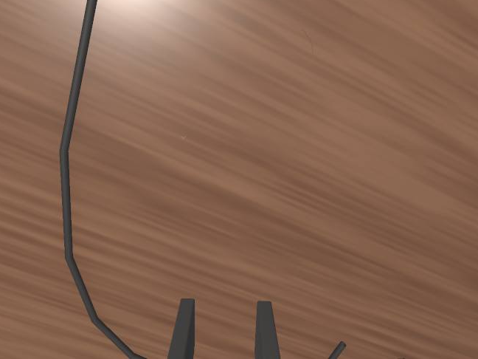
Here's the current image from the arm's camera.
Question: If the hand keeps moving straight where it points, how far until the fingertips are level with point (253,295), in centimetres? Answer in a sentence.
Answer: Ignoring sideways offset, point (253,295) is ahead of the fingertips along the tool axis by 8.2 centimetres.

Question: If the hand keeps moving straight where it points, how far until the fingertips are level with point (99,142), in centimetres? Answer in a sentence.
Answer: Ignoring sideways offset, point (99,142) is ahead of the fingertips along the tool axis by 6.6 centimetres.

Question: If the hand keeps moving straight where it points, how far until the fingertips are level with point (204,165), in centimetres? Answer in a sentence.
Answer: Ignoring sideways offset, point (204,165) is ahead of the fingertips along the tool axis by 7.1 centimetres.

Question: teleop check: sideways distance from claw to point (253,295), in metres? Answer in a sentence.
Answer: To line the gripper up with point (253,295), it needs to move 0.015 metres right.

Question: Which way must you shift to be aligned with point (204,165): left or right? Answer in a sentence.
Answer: Aligning the TCP with point (204,165) requires a shift to the left.

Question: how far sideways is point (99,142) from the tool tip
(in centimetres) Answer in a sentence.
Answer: Taken left-right from the claw, point (99,142) is located 6.4 centimetres left.

